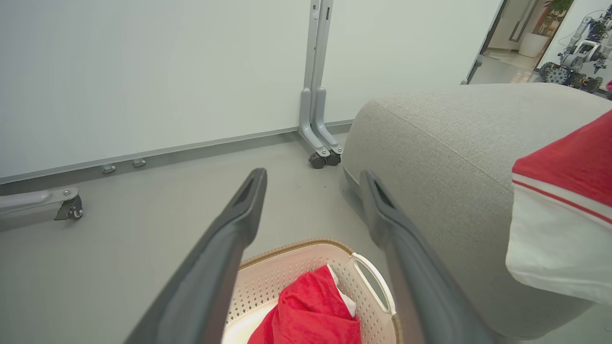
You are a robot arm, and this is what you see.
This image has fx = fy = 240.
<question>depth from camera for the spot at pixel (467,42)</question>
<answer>112.7 cm</answer>
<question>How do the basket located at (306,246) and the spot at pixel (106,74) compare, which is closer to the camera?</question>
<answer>The basket located at (306,246)</answer>
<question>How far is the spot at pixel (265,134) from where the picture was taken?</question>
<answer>89.7 cm</answer>
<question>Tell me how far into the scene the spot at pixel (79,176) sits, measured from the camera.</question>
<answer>71.1 cm</answer>
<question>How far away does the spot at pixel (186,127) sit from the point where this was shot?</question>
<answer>74.2 cm</answer>
